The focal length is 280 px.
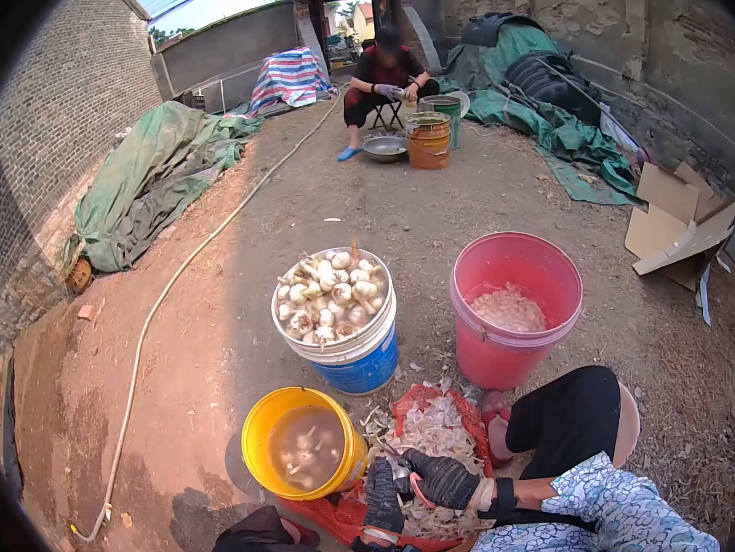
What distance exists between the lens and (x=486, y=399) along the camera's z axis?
0.706 meters

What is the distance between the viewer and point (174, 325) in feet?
4.037

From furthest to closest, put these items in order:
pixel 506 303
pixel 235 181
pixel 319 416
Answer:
1. pixel 235 181
2. pixel 506 303
3. pixel 319 416

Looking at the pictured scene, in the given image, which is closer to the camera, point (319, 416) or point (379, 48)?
point (319, 416)

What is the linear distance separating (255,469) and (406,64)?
255.9 centimetres

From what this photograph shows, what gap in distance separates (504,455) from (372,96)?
229.8cm

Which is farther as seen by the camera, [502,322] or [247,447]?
[502,322]

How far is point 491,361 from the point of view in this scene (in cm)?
59.5

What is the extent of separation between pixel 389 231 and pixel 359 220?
19.0 centimetres

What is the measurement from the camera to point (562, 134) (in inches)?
60.06

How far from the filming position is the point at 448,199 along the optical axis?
146.9 cm

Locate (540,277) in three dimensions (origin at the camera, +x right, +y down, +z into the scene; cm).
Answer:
(47.5, 0.2, 67.7)

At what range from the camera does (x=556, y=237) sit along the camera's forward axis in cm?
111.7

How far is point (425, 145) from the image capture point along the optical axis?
1.607 metres

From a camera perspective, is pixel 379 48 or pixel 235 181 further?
pixel 235 181

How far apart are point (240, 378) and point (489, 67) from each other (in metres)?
3.717

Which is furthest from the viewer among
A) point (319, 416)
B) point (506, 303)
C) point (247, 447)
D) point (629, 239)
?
point (629, 239)

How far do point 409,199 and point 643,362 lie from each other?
138.8 centimetres

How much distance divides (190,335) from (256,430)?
32.45 inches

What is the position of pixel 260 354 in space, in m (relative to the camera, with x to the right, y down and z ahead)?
(-0.409, 0.293, 0.997)

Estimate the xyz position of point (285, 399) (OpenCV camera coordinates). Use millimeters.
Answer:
(-200, 290, 608)

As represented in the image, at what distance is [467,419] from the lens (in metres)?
0.680

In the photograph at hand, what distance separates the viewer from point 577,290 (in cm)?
50.8
